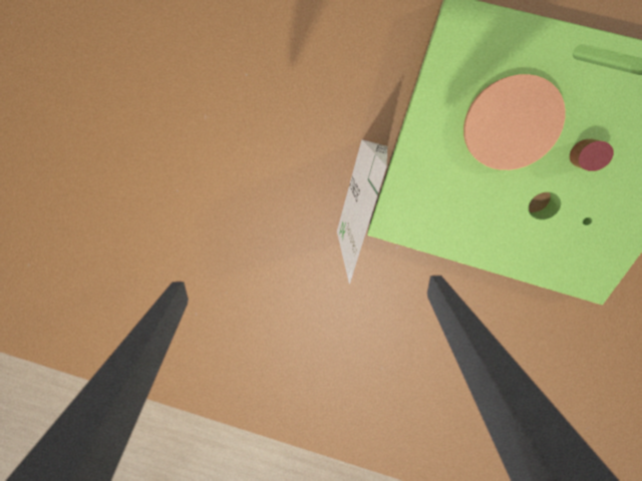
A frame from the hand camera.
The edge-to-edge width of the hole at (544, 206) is 1.8 cm.
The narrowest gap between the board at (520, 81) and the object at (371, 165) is 0.4 cm.
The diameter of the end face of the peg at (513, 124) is 4.9 cm.
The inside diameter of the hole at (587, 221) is 0.5 cm.
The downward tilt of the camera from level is 64°.
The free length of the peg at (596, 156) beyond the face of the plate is 1.1 cm.
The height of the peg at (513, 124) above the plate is 0.6 cm.
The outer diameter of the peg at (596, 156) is 1.6 cm.
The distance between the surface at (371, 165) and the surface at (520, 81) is 8.7 cm.
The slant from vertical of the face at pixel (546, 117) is 90°.
